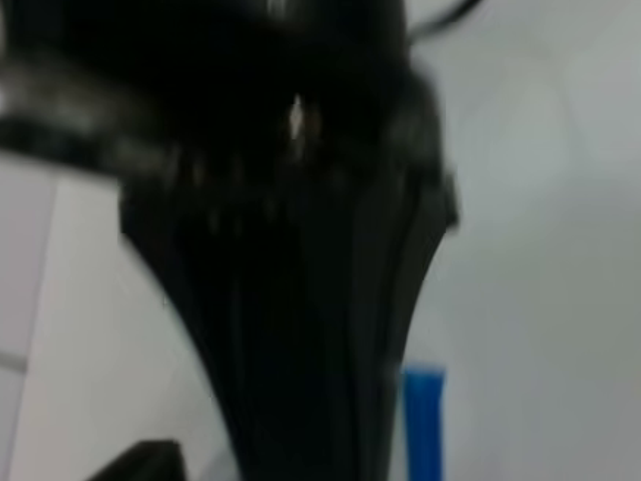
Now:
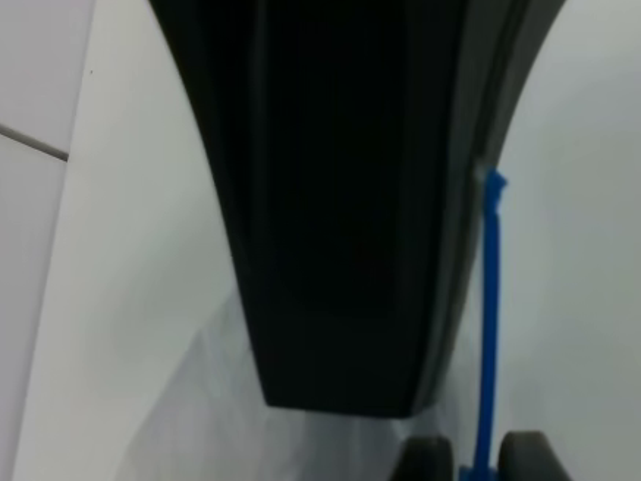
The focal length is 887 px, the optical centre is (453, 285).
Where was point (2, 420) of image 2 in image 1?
out of view
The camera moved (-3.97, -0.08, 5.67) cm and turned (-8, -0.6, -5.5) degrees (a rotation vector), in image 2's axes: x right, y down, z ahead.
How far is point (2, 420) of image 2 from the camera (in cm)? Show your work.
Match in image 1: out of view, so can't triangulate
Depth ≈ 39.4 cm
